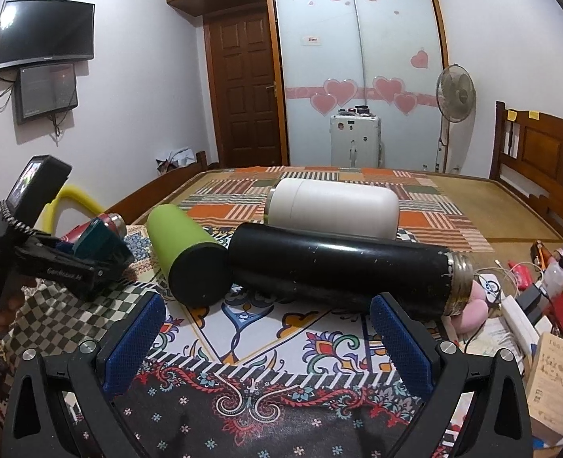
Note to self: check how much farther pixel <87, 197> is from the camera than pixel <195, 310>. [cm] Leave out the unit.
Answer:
87.2
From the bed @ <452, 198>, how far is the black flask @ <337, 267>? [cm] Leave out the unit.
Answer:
100.8
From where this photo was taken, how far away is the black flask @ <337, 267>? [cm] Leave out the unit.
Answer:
17.5
